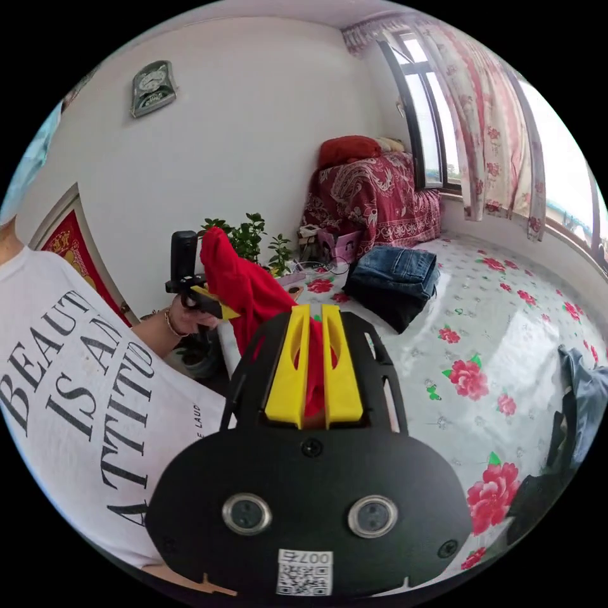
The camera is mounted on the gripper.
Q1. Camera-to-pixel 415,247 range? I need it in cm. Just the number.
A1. 119

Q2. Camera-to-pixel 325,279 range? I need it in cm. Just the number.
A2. 103

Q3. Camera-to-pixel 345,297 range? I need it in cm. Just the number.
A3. 85

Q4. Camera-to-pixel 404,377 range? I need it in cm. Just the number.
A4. 47

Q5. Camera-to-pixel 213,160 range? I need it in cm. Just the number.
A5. 82

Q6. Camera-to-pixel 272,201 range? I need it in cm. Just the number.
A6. 116

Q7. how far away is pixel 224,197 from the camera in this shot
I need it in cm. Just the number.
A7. 99

